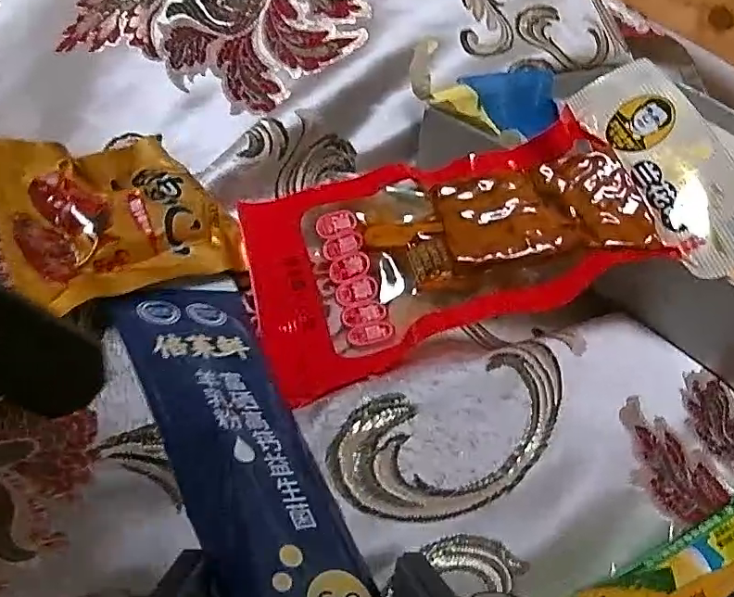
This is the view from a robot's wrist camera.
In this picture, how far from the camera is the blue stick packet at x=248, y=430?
About 15.3 centimeters

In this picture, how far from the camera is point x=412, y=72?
About 30.6 centimeters

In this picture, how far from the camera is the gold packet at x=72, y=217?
About 19.8 centimeters

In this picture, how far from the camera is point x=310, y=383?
About 19.3 centimeters

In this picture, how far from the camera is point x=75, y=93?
About 25.9 centimeters

